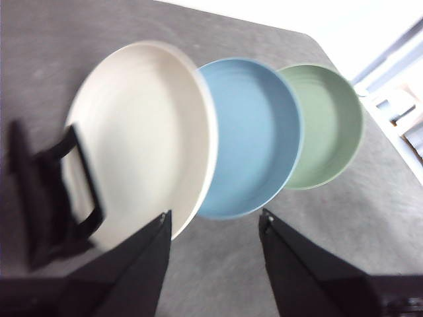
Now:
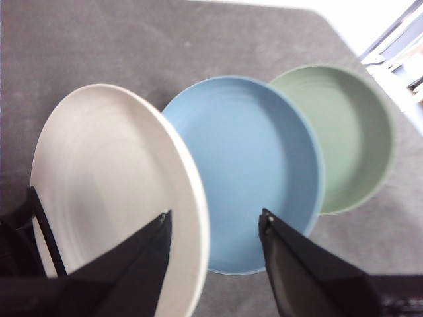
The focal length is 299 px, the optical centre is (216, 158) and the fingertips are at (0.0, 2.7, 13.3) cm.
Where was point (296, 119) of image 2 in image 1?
[289, 98]
